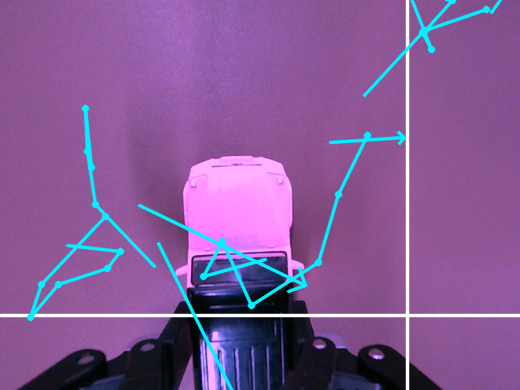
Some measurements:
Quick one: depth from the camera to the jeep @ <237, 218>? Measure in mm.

143

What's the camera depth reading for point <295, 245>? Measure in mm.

175

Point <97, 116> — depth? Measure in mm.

160

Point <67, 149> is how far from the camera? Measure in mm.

161

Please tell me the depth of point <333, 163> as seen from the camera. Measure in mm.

170

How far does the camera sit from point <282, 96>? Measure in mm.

164

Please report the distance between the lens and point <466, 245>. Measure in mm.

181

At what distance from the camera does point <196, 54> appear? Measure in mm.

159

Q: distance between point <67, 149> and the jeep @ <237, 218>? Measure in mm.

98

